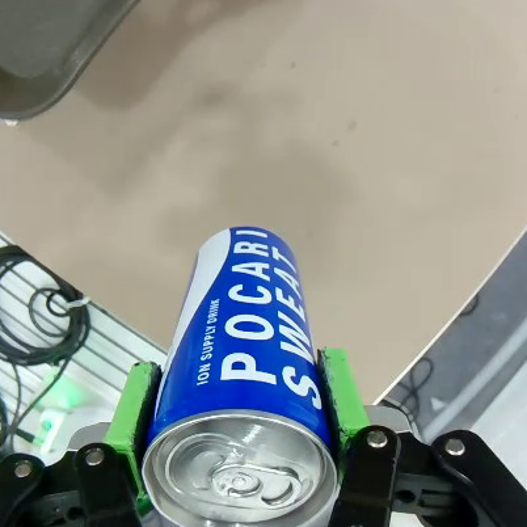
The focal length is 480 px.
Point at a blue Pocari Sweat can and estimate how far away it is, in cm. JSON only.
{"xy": [239, 460], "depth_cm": 10.9}
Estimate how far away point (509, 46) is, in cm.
41.1
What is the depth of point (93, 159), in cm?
41.2
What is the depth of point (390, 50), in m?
0.406
